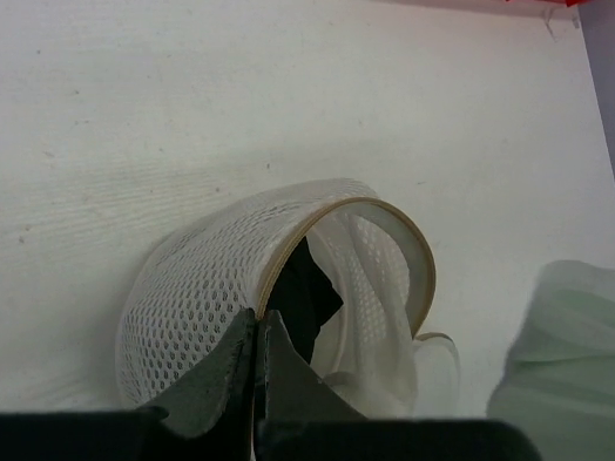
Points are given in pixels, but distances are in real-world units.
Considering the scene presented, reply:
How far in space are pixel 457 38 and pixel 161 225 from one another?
0.368m

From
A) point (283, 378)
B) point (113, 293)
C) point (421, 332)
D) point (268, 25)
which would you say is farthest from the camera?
point (421, 332)

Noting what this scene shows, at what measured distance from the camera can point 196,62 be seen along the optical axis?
30.4 centimetres

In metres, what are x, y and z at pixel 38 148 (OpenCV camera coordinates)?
(-0.147, -0.045, 0.244)

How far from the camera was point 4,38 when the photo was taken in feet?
0.789

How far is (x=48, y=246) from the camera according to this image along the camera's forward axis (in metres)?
0.241

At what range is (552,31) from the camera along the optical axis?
59.4 cm

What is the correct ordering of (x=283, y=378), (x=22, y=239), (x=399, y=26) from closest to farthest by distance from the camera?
(x=283, y=378)
(x=22, y=239)
(x=399, y=26)

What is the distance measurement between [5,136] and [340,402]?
242 mm

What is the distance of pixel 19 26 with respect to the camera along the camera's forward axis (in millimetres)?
245

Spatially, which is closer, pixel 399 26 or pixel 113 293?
pixel 113 293

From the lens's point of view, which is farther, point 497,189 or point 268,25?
point 497,189

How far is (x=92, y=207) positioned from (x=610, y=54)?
72.3cm

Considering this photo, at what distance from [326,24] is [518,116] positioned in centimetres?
27.2

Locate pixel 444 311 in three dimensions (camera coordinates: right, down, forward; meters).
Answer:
(0.123, 0.073, 0.415)

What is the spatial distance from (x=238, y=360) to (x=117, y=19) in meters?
0.257

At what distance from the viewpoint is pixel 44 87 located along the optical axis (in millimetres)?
249

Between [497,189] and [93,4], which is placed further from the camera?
[497,189]

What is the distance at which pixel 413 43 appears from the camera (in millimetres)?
434

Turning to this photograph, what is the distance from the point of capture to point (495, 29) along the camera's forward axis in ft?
1.704

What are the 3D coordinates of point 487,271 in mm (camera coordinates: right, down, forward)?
(179, 41, 459)

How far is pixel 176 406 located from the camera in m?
0.072

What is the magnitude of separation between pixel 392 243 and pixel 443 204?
214mm
